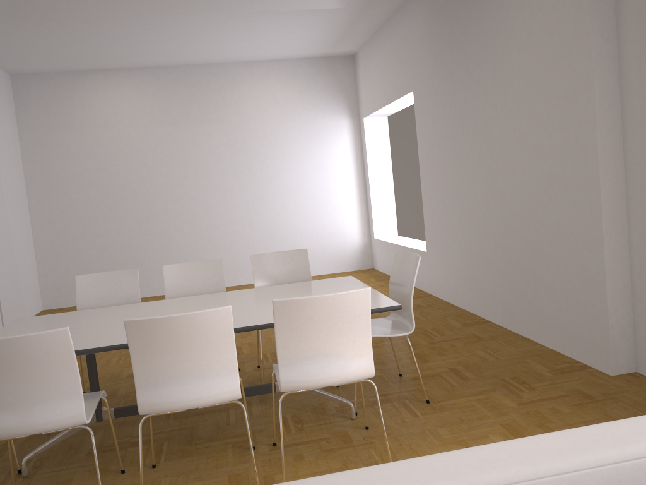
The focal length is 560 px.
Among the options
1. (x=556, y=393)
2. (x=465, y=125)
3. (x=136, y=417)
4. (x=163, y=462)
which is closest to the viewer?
(x=163, y=462)

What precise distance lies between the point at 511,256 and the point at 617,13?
204cm

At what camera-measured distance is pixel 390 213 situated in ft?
29.9

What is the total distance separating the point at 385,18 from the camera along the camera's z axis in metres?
7.21

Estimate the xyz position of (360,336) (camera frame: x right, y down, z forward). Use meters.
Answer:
(0.18, 0.52, 2.73)

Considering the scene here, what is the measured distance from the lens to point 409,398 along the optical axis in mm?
3651

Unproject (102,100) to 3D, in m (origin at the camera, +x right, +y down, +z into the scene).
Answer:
(-3.32, -1.96, 8.42)

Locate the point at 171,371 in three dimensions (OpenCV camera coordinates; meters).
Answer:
(-0.69, 0.64, 2.56)

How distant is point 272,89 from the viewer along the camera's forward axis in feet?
29.1

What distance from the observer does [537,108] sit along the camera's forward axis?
13.7 feet

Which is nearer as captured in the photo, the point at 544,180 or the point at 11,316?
the point at 544,180

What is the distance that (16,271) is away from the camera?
7.54 m

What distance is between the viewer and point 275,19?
22.3 ft

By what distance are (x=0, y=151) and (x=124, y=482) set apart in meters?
6.08

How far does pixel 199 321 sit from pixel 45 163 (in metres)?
6.97

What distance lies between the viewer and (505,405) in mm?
3396

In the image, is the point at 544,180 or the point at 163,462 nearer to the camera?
the point at 163,462

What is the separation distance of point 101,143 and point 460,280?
5722 mm

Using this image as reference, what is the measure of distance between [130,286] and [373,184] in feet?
17.5

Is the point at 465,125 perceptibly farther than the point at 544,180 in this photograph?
Yes

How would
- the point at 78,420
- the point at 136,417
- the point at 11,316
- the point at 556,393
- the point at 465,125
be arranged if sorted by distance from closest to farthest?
the point at 78,420 < the point at 556,393 < the point at 136,417 < the point at 465,125 < the point at 11,316

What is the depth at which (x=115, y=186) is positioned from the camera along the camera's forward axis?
28.0 ft

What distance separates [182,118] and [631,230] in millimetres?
6755
